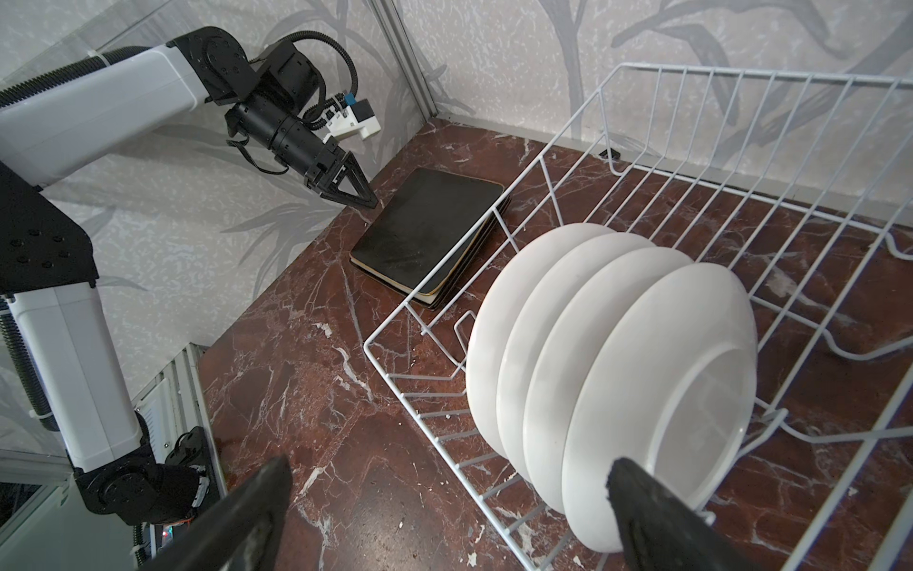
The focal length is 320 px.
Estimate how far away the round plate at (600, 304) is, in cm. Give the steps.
Real size ~ 15.6 cm
Opposite edges: (529, 474), (645, 248)
Apparent size = sqrt((645 - 529)**2 + (474 - 248)**2) = 254 px
Depth = focal length * real size / apparent size = 320 * 15.6 / 254 = 19.7 cm
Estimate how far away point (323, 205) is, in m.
0.740
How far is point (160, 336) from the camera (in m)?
0.642
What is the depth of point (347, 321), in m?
0.528
